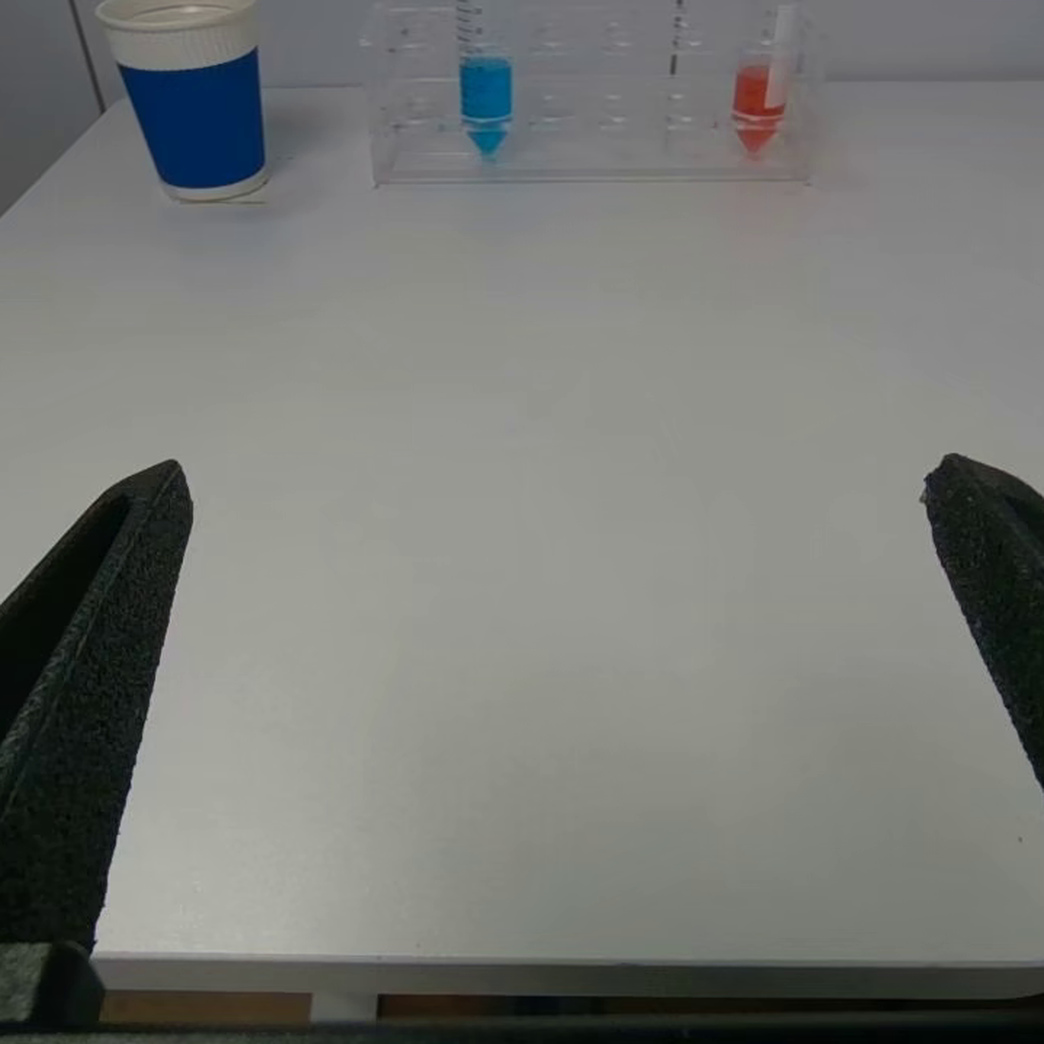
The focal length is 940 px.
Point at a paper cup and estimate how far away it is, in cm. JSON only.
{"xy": [198, 116], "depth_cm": 47.0}
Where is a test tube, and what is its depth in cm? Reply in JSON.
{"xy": [482, 58], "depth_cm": 49.1}
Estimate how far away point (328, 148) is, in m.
0.560
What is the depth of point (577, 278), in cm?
42.9
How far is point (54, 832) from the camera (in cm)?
8.0
